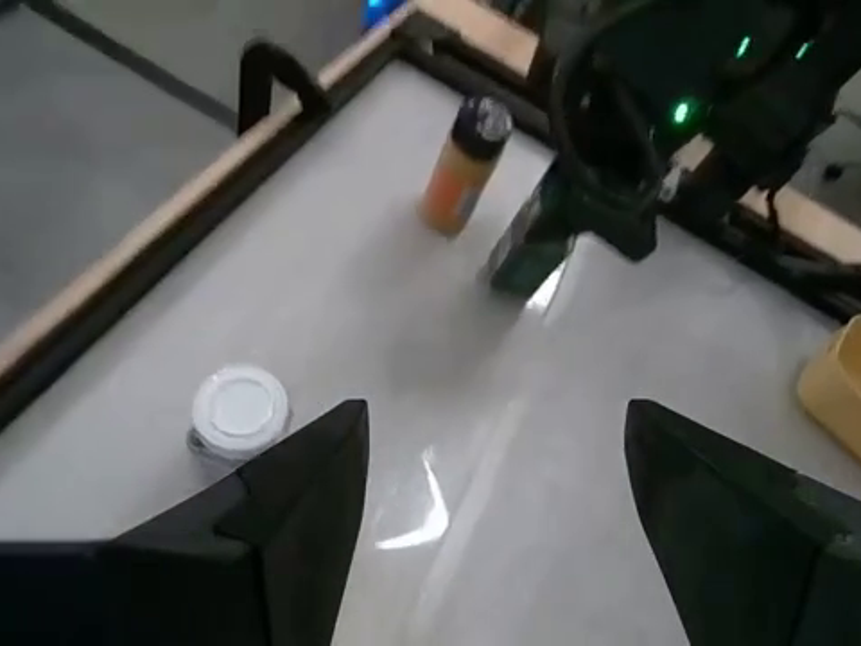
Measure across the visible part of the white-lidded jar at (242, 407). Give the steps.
Actual size: about 4.5 cm
Edges: (204, 446), (273, 377)
Size in the image = sqrt((273 - 204)^2 + (446 - 377)^2) = 98 px
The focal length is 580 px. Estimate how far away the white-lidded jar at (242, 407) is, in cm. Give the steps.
Depth = focal length * actual size / size in the image = 580 * 4.5 / 98 = 26.6 cm
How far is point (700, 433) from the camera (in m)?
0.09
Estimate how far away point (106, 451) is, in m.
0.35
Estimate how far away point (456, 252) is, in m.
0.52
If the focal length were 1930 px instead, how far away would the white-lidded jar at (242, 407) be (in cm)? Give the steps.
Depth = focal length * actual size / size in the image = 1930 * 4.5 / 98 = 88.6 cm
